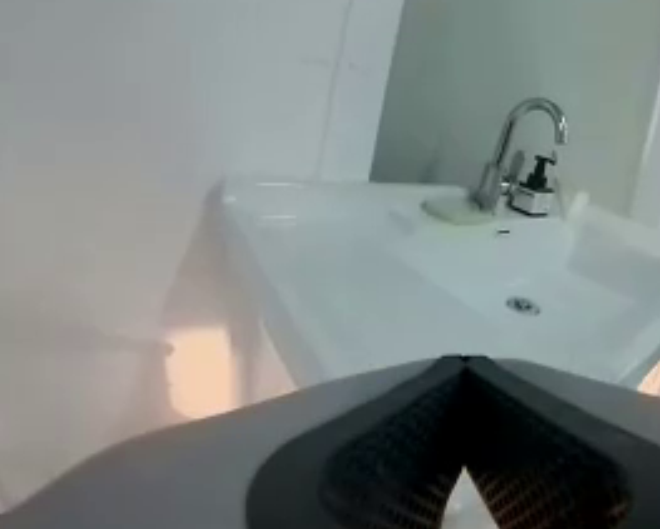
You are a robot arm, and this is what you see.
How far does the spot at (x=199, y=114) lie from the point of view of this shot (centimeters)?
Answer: 52.2 centimetres
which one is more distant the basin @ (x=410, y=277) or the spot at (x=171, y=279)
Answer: the spot at (x=171, y=279)
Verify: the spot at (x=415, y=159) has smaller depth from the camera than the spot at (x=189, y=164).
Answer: no
